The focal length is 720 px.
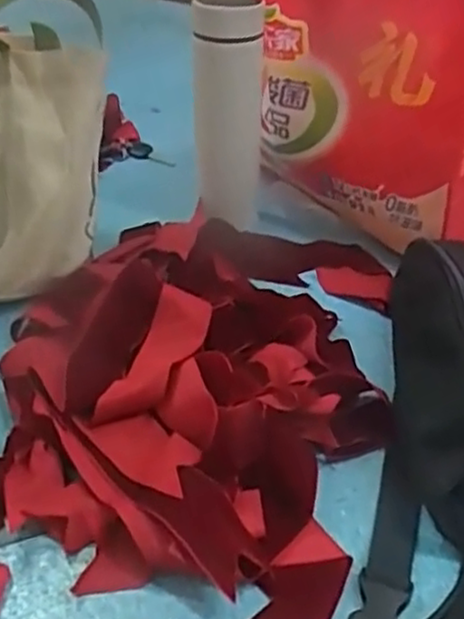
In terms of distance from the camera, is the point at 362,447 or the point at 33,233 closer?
the point at 362,447

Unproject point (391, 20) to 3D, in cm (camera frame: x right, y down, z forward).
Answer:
(12.7, -23.0, 55.6)

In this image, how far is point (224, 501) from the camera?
0.412m

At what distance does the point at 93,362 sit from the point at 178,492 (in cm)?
14.5

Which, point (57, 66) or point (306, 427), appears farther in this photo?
point (57, 66)

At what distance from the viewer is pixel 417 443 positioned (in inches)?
17.45

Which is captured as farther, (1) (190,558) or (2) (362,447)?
(2) (362,447)

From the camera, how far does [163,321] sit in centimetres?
51.2

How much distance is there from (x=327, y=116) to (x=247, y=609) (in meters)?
0.419

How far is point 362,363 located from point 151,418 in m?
0.178

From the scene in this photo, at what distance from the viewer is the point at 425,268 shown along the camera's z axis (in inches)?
22.01

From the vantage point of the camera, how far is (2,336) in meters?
0.571

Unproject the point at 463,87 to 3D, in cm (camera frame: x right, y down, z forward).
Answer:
(18.3, -17.5, 55.6)

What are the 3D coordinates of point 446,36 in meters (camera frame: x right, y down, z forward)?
(0.164, -0.208, 0.534)

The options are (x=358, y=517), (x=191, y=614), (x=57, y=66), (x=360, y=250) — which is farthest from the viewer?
(x=360, y=250)

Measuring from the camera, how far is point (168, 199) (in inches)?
33.33

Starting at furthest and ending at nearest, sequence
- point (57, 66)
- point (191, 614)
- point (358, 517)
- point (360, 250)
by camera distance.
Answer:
point (360, 250)
point (57, 66)
point (358, 517)
point (191, 614)

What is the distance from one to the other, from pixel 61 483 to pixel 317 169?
0.377 m

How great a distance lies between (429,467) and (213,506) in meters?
0.131

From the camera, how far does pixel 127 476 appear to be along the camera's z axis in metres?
0.430

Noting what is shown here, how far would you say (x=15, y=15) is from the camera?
59.2 cm

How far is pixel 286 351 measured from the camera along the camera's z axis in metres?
0.522

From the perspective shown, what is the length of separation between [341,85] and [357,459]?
0.320 meters
